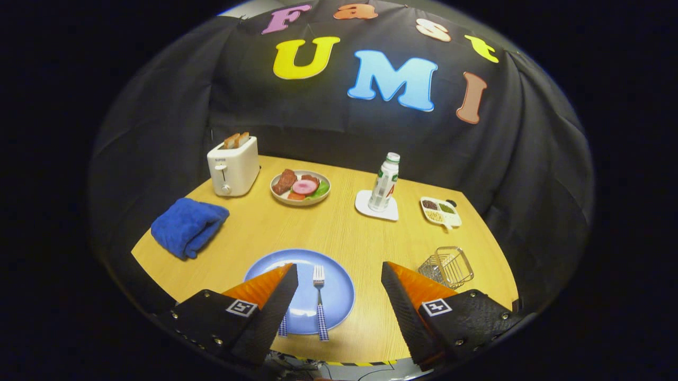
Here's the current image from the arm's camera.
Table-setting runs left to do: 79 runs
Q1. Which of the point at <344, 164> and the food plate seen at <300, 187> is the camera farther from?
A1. the point at <344, 164>

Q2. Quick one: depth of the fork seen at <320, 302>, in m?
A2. about 0.24m

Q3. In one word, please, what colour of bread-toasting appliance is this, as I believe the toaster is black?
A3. White

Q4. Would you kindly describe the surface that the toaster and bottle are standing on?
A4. They are standing on a light wooden table.

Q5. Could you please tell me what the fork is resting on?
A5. On a blue plate

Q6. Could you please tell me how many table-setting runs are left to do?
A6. There are 79 runs left to do.

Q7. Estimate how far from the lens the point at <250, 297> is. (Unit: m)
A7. about 0.08m

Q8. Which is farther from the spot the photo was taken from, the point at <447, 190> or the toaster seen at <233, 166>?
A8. the point at <447, 190>

